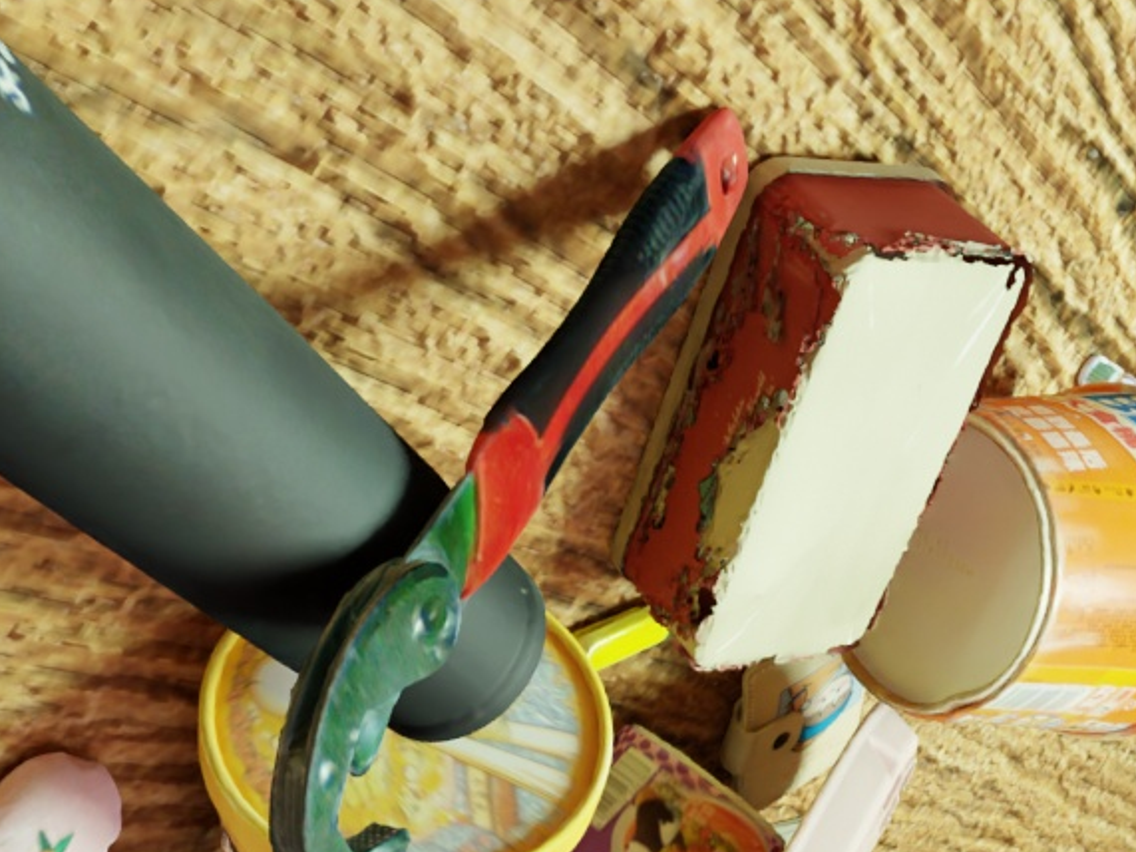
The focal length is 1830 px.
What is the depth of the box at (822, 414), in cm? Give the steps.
Edge pixels: (926, 174), (692, 666)
Physical span ≈ 18.3 cm
Span in the image = √((926 - 692)² + (666 - 174)²) = 545 px
Depth = focal length × physical span / span in the image = 1830 × 18.3 / 545 = 61.4 cm
